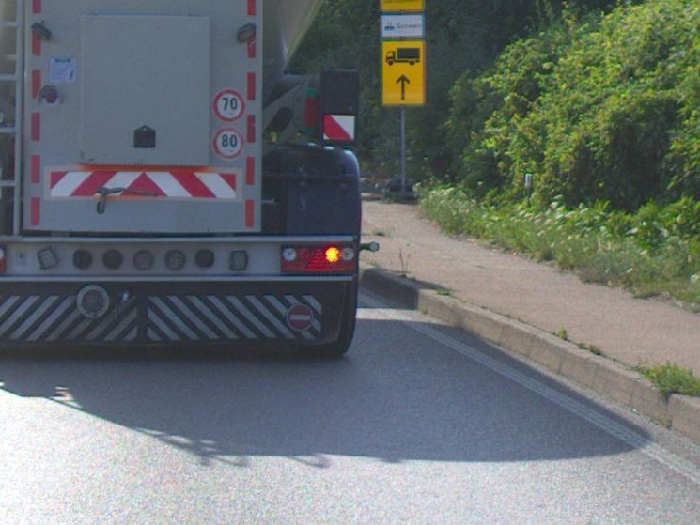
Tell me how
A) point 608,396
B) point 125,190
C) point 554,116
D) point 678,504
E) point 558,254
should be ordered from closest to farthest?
1. point 678,504
2. point 608,396
3. point 125,190
4. point 558,254
5. point 554,116

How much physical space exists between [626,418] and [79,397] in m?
2.72

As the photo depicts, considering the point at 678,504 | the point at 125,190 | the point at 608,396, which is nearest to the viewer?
the point at 678,504

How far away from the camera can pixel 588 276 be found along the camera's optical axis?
25639mm

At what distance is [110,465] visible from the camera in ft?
43.6

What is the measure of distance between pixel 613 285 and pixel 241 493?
12.3 meters

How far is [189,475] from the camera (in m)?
12.9

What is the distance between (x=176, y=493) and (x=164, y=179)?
582 centimetres

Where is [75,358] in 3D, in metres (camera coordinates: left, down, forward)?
(1.57, 0.55, 18.50)

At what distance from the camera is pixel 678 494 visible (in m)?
12.6

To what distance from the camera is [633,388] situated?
16.6 metres

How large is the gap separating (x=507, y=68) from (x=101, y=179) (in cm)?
2782

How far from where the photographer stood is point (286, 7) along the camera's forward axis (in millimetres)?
18248

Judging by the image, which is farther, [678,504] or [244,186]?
[244,186]

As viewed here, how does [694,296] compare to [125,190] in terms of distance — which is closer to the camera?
[125,190]

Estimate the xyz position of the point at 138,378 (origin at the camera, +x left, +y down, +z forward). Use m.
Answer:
(1.13, 0.62, 17.34)

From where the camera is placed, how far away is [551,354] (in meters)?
18.9

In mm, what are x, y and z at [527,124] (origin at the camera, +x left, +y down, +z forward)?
(-2090, -1616, 37835)

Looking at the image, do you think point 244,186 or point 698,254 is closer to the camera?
point 244,186

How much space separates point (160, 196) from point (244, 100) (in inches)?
28.3

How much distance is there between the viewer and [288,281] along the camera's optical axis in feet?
59.0

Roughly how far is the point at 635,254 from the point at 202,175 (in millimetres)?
7582

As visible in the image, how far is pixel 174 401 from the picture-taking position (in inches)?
628
